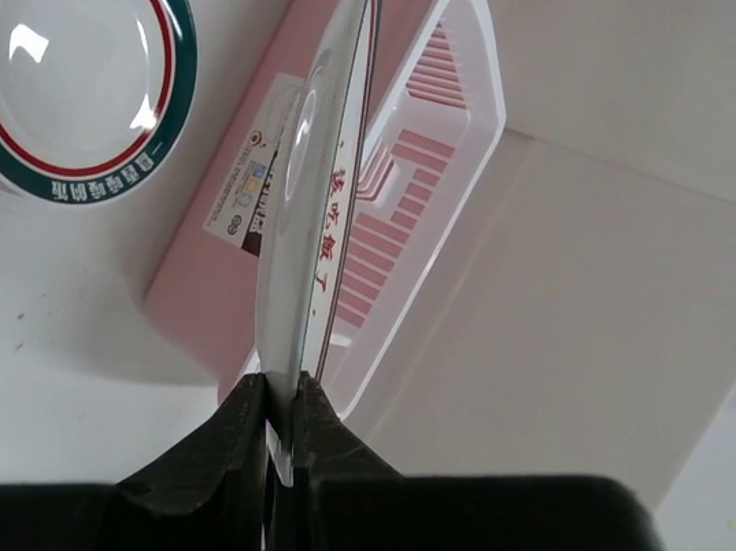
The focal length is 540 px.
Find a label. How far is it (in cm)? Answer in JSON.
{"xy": [237, 215], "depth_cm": 45.1}
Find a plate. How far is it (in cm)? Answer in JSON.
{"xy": [70, 82], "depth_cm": 34.2}
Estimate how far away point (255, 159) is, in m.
0.45
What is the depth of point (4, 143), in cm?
32.3
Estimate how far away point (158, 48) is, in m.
0.38
